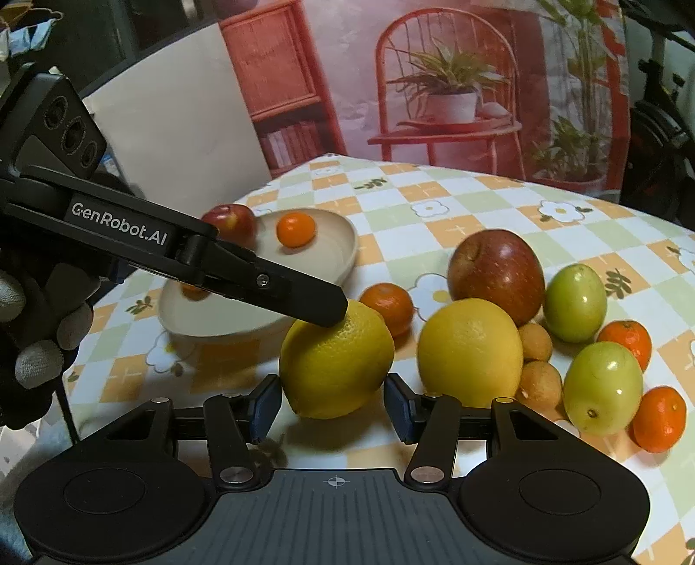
The surface at 546,173 lies at roughly 81.0cm from the camera.
Measured from the camera, the surface at 389,239 is 31.2cm away.
From the lens, the surface at 329,410 is about 13.4cm away.
Of the surface at 293,527 and the surface at 352,270, the one nearer the lens is the surface at 293,527.
The surface at 112,241 appears at a camera distance of 7.9cm.
From the viewpoint of this photo, the surface at 410,322 is 20.4cm away.
